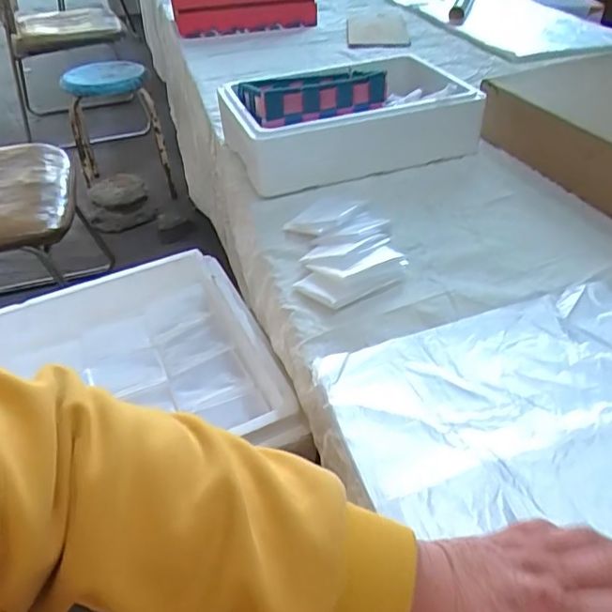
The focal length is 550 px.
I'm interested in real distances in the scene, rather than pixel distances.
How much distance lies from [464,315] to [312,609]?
0.32 meters

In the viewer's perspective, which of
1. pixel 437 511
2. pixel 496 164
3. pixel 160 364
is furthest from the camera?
pixel 496 164

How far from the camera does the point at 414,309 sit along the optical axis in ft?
1.72

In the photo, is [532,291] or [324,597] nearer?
[324,597]

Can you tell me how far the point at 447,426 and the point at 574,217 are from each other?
1.118ft

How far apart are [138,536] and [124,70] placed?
5.458 ft

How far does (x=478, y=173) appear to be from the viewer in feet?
2.34

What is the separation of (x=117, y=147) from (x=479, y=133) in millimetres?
1693

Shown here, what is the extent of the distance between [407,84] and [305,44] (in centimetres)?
49.3

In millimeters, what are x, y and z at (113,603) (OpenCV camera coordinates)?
(-90, 139, 257)

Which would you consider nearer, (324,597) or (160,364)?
(324,597)

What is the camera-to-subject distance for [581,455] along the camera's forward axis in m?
0.40

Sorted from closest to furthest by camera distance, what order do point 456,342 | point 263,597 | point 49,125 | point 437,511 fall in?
point 263,597 → point 437,511 → point 456,342 → point 49,125

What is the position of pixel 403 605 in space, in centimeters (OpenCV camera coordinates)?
(5.0, 15.3, 28.0)

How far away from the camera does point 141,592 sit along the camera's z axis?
25.9 centimetres

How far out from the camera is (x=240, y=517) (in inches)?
10.68

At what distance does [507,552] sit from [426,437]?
0.403ft

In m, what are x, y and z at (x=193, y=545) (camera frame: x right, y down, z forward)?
(-0.054, 0.116, 0.264)

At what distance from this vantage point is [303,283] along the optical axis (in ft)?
1.85

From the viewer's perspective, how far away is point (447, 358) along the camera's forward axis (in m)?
0.48

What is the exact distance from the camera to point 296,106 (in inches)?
28.03

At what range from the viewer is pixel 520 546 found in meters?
0.30
